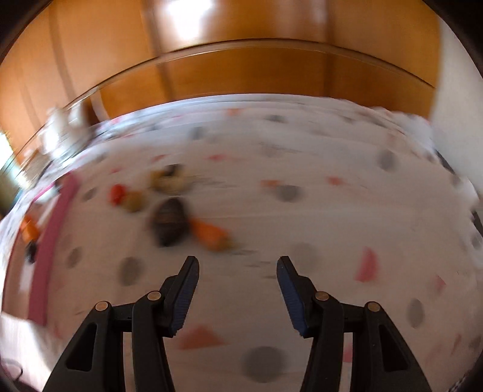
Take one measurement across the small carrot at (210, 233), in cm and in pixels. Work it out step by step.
Real size ≈ 2.1 cm
Edge pixels: (205, 247), (214, 225)
Size in pixels = √((214 − 205)² + (247 − 225)²) = 24 px
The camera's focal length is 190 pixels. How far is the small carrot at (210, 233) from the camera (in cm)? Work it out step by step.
Depth = focal length × real size ÷ size in pixels = 190 × 2.1 ÷ 24 = 16.6 cm
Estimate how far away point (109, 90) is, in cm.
35.0
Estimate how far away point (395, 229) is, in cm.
15.2
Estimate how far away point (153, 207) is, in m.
0.21
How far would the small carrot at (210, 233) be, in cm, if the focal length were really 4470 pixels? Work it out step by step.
Depth = focal length × real size ÷ size in pixels = 4470 × 2.1 ÷ 24 = 391.1 cm
